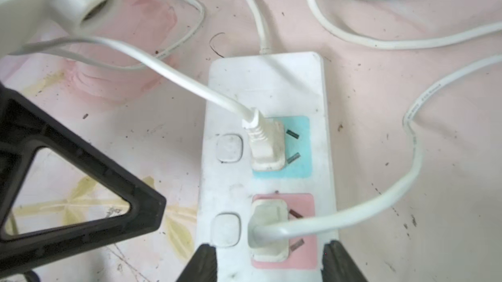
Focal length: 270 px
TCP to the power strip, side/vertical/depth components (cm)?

0.6 to the right; 1.9 up; 10.2 forward

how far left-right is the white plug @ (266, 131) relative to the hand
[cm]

0.1 to the left

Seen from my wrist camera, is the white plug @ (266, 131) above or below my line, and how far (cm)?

1.6 up

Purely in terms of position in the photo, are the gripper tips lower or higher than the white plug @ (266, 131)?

lower

